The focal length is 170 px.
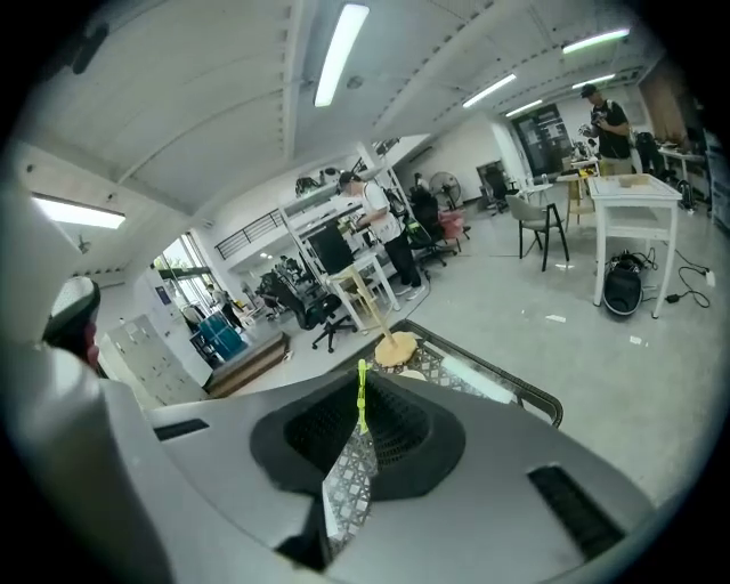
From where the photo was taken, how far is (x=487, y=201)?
159.29 inches

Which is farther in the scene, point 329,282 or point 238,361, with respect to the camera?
point 238,361

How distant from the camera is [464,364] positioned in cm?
41.8

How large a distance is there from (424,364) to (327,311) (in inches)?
63.73

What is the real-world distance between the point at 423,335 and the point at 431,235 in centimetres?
236.6

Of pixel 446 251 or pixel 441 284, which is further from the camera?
pixel 446 251

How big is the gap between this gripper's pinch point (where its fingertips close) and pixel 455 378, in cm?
42.8

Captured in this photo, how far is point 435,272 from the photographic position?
8.031 ft

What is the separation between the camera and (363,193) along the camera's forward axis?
174.4cm

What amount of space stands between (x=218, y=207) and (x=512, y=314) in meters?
4.148

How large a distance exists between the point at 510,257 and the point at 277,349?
139.64 inches

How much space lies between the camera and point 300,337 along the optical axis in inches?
107.82

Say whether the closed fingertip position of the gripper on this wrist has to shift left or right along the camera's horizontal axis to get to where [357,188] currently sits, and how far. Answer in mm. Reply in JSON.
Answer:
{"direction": "left", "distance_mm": 86}

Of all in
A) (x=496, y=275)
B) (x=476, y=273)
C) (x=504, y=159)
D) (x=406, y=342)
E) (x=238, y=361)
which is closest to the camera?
(x=406, y=342)

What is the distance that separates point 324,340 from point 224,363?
2.556m

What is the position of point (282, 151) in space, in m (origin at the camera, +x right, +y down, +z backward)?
(-1.391, -2.293, -2.250)

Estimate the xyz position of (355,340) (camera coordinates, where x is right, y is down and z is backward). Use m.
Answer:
(-0.124, 0.599, -1.946)

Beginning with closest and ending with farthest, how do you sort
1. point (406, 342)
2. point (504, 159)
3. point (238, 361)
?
point (406, 342), point (238, 361), point (504, 159)

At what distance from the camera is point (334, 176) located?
2535 mm

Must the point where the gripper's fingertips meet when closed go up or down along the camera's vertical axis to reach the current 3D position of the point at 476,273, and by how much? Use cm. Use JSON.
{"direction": "up", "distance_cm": 24.5}

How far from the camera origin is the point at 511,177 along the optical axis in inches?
130.31

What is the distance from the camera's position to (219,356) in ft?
10.996

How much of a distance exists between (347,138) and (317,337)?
12.157 feet

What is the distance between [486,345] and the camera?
108.2 centimetres

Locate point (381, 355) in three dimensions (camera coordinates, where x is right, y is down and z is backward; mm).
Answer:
(55, 234, -582)

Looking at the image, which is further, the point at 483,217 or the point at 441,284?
the point at 483,217

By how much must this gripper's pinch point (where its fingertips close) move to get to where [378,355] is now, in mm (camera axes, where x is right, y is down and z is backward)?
(50, 184, -483)
